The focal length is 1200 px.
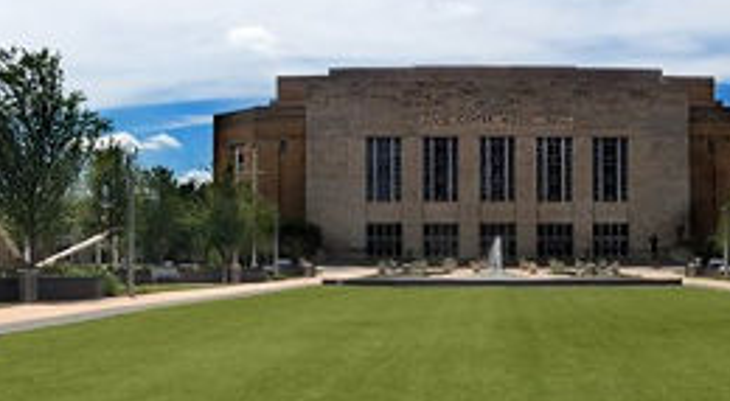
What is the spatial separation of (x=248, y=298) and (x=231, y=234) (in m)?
26.9

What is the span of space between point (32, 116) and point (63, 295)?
21.2 feet

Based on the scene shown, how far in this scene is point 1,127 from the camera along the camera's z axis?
44020mm

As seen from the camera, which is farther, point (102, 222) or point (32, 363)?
point (102, 222)

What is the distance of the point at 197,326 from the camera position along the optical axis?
2681 centimetres

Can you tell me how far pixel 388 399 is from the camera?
12951 mm

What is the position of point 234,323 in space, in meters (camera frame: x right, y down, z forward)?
(-2.91, 2.81, 27.68)

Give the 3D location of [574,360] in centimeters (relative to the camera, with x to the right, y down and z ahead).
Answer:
(304, 233, 1724)

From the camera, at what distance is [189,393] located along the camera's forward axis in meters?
13.9

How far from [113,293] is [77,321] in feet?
55.5

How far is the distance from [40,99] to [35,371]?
94.1 feet

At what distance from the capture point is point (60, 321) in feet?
96.2

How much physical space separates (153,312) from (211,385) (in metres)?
19.4

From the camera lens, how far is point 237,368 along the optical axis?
54.9 ft

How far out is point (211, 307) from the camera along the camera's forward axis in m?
36.9

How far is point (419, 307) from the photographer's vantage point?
35.5 meters

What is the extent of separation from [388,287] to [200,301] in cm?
1855

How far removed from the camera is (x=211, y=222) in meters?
70.0

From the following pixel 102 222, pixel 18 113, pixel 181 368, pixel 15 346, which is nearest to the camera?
pixel 181 368

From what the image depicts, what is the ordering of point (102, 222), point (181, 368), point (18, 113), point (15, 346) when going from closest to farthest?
point (181, 368), point (15, 346), point (18, 113), point (102, 222)

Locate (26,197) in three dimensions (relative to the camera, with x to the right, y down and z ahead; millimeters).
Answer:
(-11822, -43, 44438)
